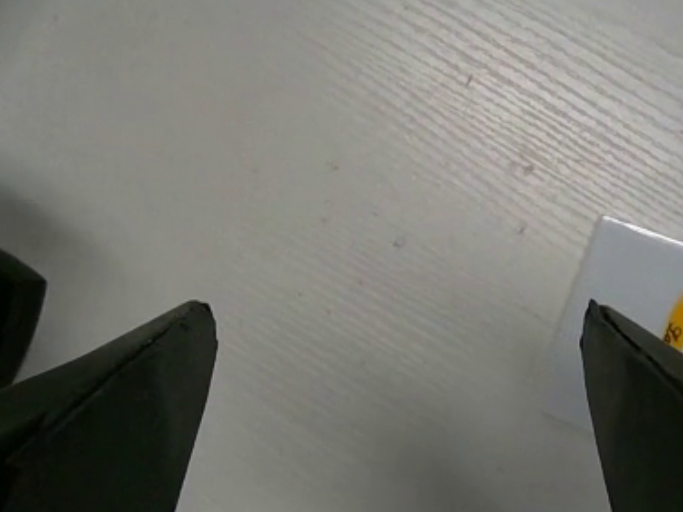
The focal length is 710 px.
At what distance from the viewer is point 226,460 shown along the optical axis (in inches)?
11.70

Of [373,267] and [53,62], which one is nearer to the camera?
[373,267]

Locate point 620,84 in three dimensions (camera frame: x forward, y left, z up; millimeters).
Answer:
(249, -102, 63)

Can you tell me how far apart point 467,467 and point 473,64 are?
153 mm

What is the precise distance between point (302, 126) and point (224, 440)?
0.131 meters

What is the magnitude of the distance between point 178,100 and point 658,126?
7.51 inches

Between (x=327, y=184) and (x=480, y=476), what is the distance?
0.127 meters

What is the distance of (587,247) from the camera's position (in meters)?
0.253

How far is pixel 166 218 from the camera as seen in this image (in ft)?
0.998

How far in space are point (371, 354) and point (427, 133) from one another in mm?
88

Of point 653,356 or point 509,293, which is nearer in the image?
point 653,356

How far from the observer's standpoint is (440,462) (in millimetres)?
271

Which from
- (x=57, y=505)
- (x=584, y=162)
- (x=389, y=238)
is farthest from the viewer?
(x=389, y=238)

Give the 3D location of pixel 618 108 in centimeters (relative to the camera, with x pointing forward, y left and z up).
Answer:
(25.0, -10.1, 5.4)

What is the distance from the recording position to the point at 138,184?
308mm

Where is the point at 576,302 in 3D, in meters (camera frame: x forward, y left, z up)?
(0.253, -0.086, -0.017)

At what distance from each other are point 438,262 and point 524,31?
0.093 m

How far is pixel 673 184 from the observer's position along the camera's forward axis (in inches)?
9.61

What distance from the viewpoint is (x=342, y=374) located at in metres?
0.282

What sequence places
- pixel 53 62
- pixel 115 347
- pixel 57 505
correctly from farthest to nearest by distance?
pixel 53 62 > pixel 115 347 > pixel 57 505

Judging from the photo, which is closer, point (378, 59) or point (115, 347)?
point (115, 347)

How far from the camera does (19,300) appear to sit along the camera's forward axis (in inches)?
12.20

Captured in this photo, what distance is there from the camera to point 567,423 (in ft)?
0.841
